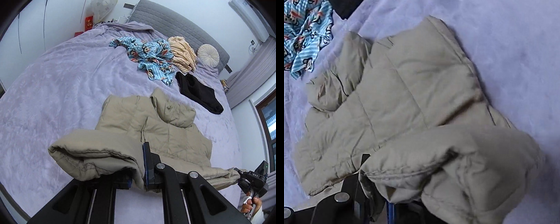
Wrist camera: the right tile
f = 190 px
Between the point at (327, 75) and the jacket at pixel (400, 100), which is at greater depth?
It would be the point at (327, 75).
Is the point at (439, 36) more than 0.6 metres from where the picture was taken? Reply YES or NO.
NO
